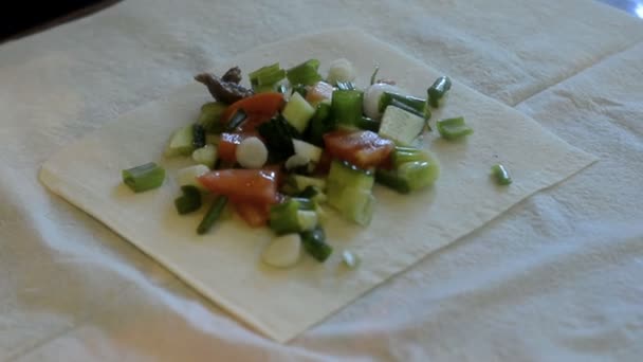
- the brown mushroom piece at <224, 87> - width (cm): 1
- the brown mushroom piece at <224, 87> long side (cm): 2
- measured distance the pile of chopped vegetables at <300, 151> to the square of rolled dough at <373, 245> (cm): 4
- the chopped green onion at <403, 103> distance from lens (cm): 34
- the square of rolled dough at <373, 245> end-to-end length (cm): 15
